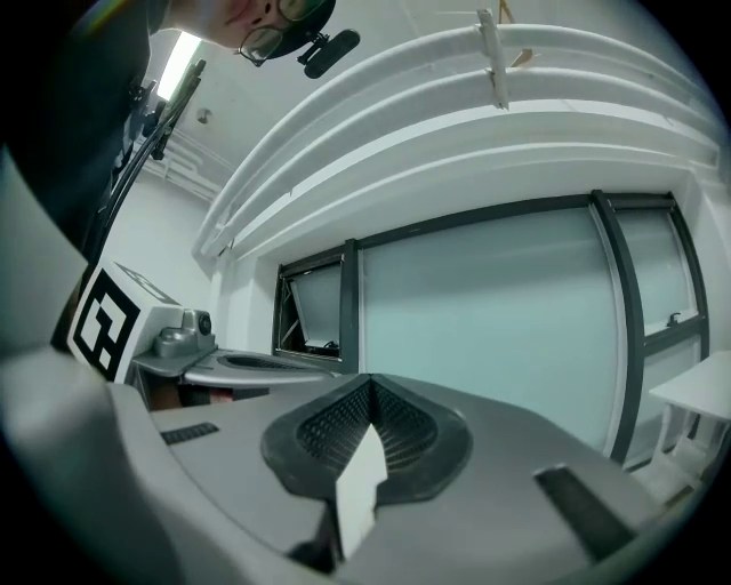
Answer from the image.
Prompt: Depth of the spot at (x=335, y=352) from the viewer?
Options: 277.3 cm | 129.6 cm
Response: 129.6 cm

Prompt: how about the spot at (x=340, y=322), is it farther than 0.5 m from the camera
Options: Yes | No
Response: Yes

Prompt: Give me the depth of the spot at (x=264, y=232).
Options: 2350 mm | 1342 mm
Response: 1342 mm

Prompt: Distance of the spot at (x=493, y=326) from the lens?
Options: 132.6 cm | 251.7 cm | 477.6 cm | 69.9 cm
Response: 69.9 cm

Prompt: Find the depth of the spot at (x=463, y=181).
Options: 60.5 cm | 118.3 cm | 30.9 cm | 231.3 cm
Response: 60.5 cm

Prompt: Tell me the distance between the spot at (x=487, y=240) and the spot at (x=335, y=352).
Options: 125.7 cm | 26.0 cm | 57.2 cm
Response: 125.7 cm

